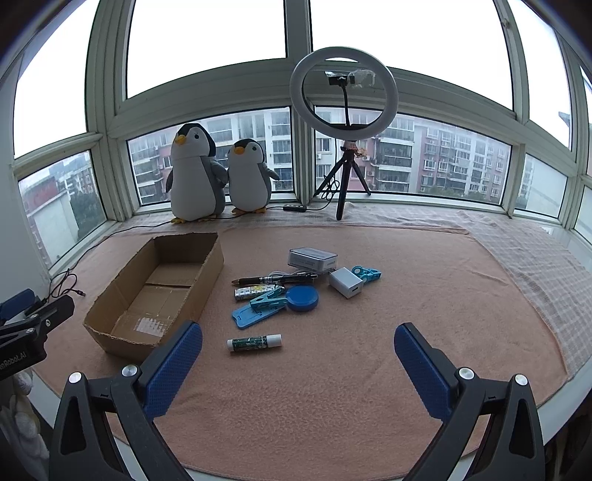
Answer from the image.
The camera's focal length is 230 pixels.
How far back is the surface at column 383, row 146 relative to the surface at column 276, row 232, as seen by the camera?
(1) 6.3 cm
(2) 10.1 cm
2
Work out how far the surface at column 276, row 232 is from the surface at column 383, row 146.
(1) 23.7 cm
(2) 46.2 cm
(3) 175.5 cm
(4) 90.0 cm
2
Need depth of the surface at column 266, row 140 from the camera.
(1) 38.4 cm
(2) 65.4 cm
2
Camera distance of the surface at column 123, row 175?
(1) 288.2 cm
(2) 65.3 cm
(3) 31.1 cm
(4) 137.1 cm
2
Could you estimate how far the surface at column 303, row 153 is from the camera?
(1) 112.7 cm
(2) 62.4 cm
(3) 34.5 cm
2
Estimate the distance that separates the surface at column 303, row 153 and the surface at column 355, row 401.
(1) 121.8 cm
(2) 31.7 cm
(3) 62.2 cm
3
